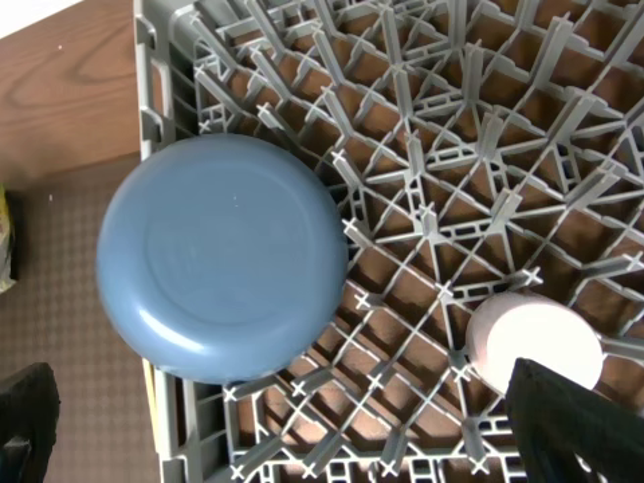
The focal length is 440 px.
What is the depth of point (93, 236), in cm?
49.4
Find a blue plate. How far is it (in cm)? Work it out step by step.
Location: (223, 250)
Endpoints: (192, 379), (252, 138)
Apparent size = sqrt((252 - 192)^2 + (379 - 138)^2) = 248 px
Real size: about 18.2 cm
Depth = focal length * real size / apparent size = 440 * 18.2 / 248 = 32.3 cm
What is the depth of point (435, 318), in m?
0.356
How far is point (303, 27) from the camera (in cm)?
42.9
